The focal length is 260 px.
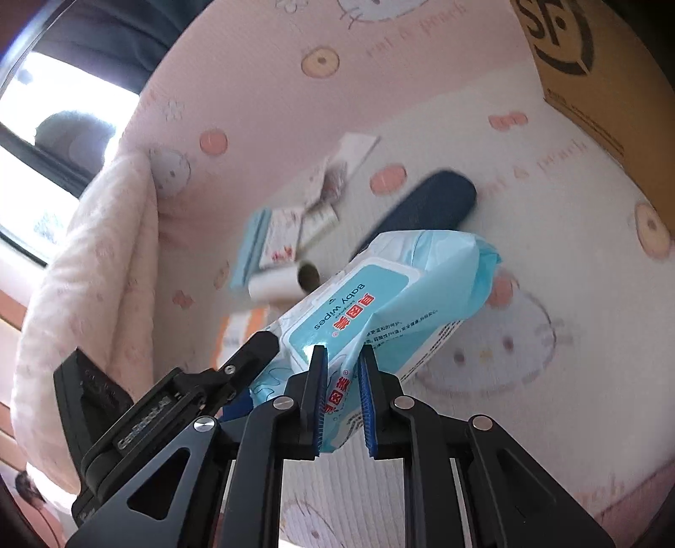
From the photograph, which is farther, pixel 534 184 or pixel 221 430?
pixel 534 184

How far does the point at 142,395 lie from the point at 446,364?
1.477 feet

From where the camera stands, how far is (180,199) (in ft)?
1.772

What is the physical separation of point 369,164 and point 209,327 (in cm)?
42.9

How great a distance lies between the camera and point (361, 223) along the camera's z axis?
0.328m

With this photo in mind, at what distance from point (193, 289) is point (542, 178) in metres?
0.698

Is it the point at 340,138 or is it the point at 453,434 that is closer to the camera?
the point at 453,434

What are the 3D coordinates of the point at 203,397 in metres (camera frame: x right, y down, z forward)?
(-0.061, 0.051, 0.097)

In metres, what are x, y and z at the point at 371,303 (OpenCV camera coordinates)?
(0.016, 0.009, 0.130)

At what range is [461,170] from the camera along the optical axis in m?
0.261

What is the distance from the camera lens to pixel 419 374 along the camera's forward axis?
0.213 metres

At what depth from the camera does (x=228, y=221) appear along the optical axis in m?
0.595

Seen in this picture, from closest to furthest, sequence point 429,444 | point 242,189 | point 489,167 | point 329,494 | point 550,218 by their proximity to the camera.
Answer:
point 429,444
point 550,218
point 329,494
point 489,167
point 242,189

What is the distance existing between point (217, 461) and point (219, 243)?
2.073ft

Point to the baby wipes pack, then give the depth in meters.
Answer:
(382, 312), 0.120 meters

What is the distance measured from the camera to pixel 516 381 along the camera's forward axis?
15.8cm

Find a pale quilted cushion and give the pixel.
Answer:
(93,270)

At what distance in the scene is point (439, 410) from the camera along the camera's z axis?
0.188 meters

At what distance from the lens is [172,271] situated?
56.6cm
